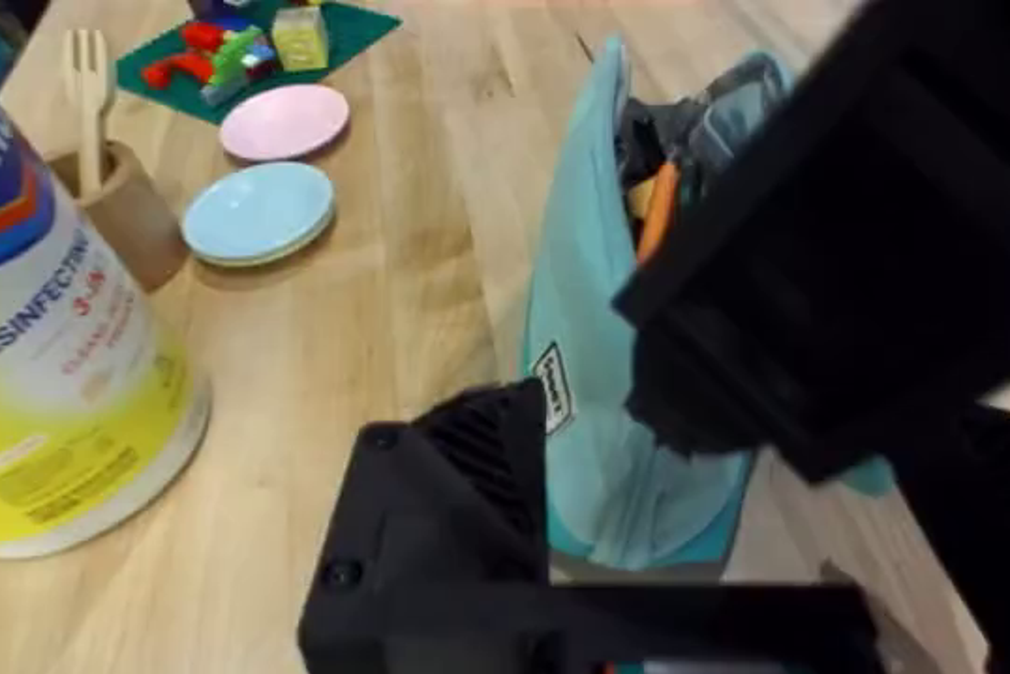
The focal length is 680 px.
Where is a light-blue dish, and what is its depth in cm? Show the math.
Position in the image: (260, 213)
Edges: (185, 234), (333, 192)
Apparent size = sqrt((333 - 185)^2 + (234 - 192)^2) = 154 px
True size: about 7.8 cm
Depth = focal length * true size / apparent size = 680 * 7.8 / 154 = 34.4 cm
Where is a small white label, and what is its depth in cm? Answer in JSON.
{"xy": [560, 400], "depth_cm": 22.9}
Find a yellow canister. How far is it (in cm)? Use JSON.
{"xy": [79, 391], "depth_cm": 22.8}
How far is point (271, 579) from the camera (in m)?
0.25
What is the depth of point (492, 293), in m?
0.33
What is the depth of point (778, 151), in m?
0.09
